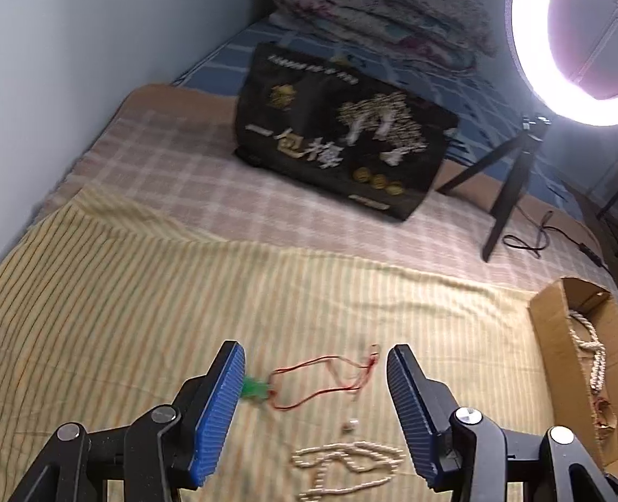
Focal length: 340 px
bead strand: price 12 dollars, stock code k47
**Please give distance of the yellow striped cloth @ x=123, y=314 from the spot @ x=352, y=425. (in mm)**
203 millimetres

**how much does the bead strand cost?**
the bead strand costs 12 dollars.

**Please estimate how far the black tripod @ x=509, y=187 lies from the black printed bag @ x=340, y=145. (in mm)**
226 millimetres

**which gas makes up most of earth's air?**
nitrogen

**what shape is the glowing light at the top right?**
a ring, partly out of view

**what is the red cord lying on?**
it's lying on a pale yellow striped cloth.

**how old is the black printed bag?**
can't tell from the photo

